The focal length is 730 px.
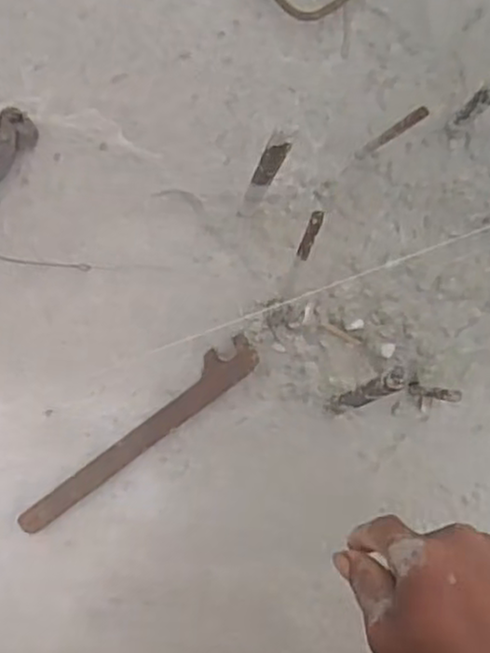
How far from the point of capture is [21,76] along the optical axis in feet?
2.039

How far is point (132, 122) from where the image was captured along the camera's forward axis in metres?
0.631

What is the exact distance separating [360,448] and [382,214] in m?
0.200

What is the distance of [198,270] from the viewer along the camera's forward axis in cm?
62.5

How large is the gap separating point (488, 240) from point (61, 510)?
430 mm

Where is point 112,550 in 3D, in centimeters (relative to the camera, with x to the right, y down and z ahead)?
(-11.7, 19.6, 61.6)

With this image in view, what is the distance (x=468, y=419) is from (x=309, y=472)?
0.477 ft

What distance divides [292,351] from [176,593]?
0.786ft

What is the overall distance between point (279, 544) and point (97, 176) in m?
0.355

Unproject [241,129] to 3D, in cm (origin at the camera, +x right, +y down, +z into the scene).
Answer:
(-0.4, -16.2, 63.6)

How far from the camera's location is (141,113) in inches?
24.89

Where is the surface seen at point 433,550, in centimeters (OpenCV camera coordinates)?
(8.8, 10.4, 33.3)

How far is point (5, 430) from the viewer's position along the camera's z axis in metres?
0.617

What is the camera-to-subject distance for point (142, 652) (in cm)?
62.0

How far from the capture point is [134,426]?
61.5 cm

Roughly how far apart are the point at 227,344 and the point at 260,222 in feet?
0.347

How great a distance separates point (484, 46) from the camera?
0.638 metres

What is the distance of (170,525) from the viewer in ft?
2.048
